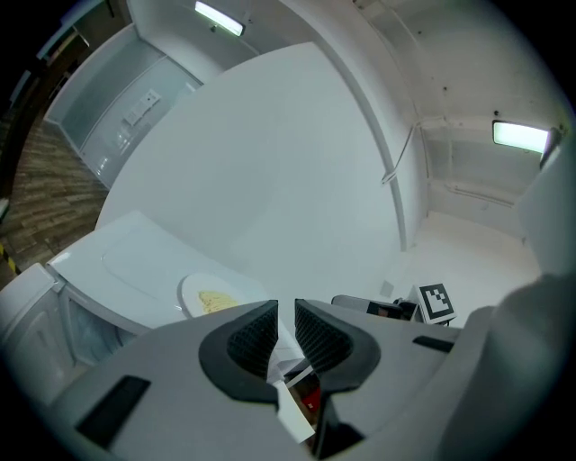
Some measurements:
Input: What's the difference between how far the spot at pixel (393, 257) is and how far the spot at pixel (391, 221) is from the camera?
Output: 30.3 centimetres farther.
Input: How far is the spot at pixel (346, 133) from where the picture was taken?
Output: About 61.7 centimetres.
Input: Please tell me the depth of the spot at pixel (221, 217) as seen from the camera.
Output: About 47.6 centimetres.
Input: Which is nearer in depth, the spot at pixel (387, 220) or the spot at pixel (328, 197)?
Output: I'd say the spot at pixel (328, 197).
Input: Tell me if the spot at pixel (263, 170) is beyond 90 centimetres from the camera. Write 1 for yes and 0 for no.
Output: 0
